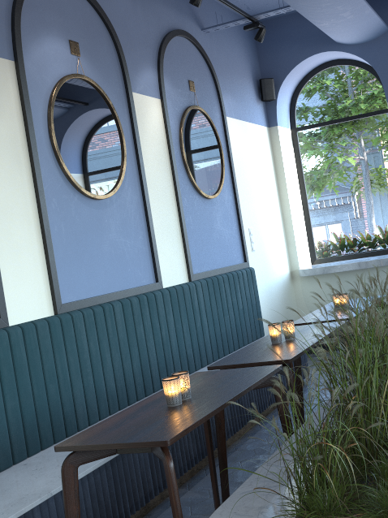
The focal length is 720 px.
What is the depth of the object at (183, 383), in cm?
321.8
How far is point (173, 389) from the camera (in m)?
3.086
